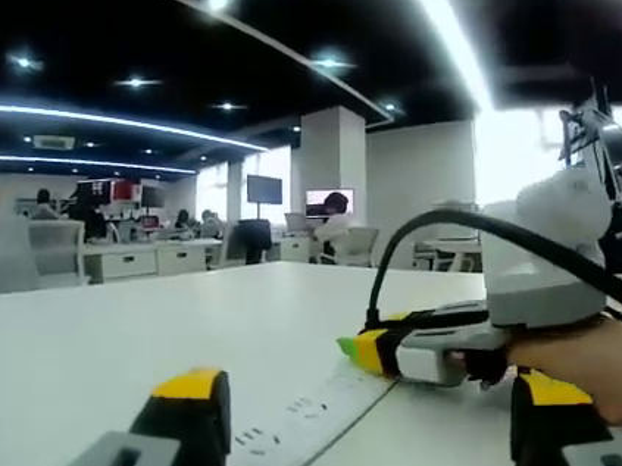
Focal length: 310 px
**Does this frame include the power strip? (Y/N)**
Y

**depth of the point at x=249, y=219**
2.29 metres

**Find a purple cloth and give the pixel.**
no purple cloth in view

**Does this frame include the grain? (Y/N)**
N

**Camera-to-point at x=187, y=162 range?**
6.38 metres

